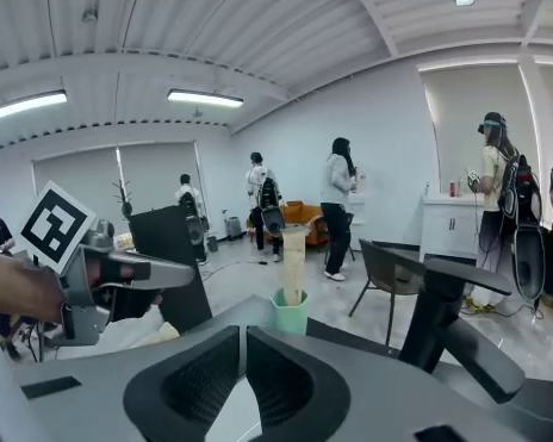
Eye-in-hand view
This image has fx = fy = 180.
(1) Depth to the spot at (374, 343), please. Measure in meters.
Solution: 0.27 meters.
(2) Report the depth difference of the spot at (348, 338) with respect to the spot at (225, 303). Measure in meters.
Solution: -1.37 meters.
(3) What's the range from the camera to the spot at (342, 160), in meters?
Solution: 1.83 meters.
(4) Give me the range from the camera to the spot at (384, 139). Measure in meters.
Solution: 2.37 meters.
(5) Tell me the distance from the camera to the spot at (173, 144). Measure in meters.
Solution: 3.33 meters.
